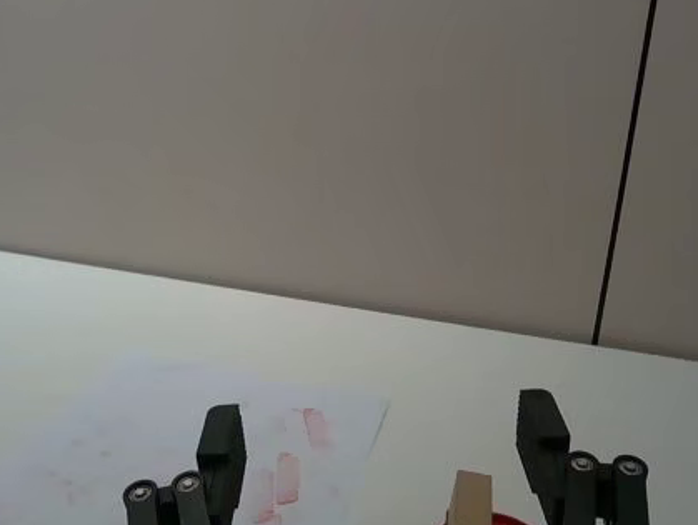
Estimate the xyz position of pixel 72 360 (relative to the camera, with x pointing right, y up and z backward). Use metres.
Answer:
(-0.209, -0.074, -0.500)

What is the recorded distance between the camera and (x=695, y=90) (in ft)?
1.44

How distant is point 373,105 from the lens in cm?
51.2

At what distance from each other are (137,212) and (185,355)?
18.3 centimetres

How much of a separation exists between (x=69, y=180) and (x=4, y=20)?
15.1 centimetres

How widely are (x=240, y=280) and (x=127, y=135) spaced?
166 mm

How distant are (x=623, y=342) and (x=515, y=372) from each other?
4.13 inches

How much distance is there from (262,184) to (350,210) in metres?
0.08

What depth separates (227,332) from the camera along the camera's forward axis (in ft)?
1.75

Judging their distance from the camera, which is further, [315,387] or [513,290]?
[513,290]

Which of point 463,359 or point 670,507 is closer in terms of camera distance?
point 670,507

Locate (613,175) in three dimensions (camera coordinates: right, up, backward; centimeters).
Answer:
(19.5, 6.4, -47.7)

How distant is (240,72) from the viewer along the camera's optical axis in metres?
0.54

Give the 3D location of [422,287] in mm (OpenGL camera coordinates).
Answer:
(63, -21, -562)

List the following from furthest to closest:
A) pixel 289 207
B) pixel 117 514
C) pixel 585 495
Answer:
pixel 289 207 → pixel 117 514 → pixel 585 495

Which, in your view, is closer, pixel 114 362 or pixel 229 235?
pixel 114 362

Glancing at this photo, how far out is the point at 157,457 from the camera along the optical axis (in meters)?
0.41

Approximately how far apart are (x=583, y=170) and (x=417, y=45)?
0.508 feet

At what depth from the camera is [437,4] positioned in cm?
46.7

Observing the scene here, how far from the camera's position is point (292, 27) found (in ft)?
1.66

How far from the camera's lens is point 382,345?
0.52 metres

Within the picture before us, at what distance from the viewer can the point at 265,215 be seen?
58.1 centimetres

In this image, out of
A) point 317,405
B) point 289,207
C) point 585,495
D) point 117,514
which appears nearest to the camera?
point 585,495
